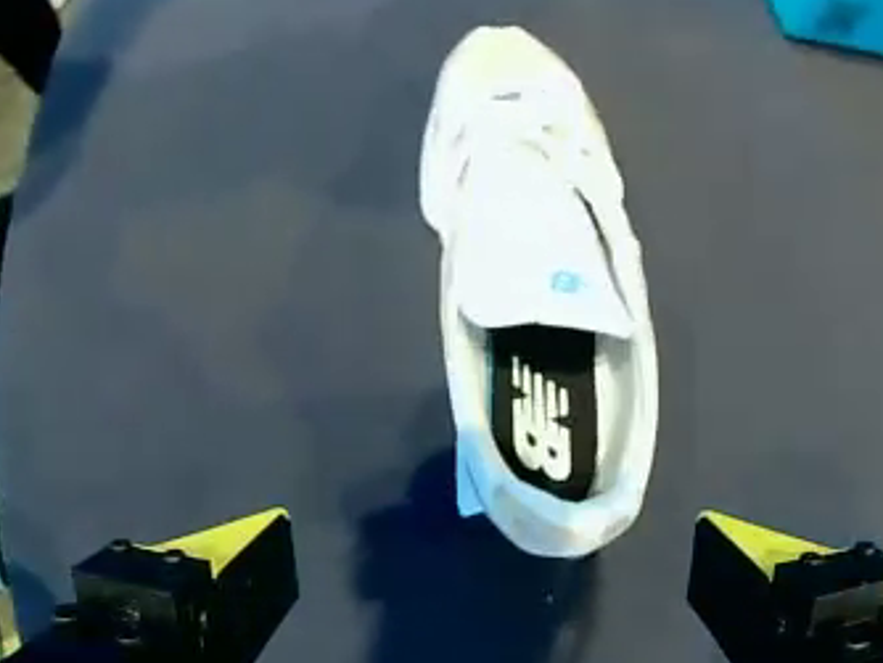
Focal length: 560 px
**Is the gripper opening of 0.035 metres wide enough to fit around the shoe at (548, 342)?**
No.

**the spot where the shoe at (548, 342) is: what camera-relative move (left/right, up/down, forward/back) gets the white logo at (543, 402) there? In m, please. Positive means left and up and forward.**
-0.003, +0.030, +0.007

